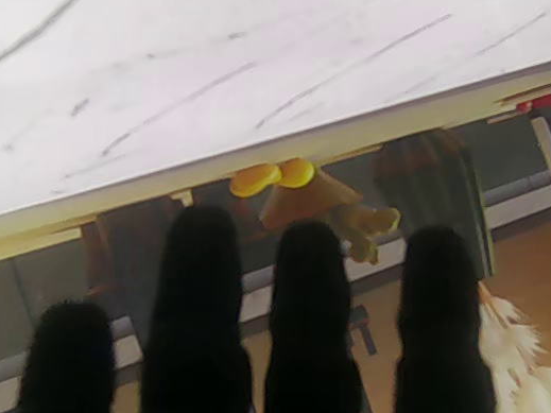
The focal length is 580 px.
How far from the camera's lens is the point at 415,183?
678 mm

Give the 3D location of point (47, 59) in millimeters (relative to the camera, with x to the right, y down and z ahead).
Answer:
(-73, -47, 200)

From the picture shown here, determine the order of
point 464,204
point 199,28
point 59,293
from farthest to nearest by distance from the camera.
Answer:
point 464,204 → point 59,293 → point 199,28

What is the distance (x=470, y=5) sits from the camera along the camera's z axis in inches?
10.26

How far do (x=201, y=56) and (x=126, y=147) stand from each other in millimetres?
88

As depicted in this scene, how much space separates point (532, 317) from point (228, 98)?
0.55 meters

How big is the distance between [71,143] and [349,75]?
0.14 metres

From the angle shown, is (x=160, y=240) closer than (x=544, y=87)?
Yes

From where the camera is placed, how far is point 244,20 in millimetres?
213

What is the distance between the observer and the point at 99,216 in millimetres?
598

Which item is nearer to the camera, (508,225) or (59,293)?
(59,293)

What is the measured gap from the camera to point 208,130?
31.6cm

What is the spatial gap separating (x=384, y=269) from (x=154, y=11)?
1.724ft

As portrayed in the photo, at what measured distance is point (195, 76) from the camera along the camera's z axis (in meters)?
0.25

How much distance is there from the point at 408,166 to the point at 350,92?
0.37m

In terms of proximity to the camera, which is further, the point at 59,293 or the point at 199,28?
the point at 59,293

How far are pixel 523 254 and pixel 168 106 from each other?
567 mm

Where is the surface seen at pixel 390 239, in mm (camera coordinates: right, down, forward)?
(134, 39, 663)

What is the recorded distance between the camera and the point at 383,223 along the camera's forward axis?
2.146 ft

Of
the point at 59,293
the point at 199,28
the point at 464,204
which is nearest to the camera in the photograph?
the point at 199,28

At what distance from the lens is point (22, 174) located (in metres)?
0.29

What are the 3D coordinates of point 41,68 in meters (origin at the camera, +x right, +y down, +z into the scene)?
(-0.076, -0.045, 0.203)

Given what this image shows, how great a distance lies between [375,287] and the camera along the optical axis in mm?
664
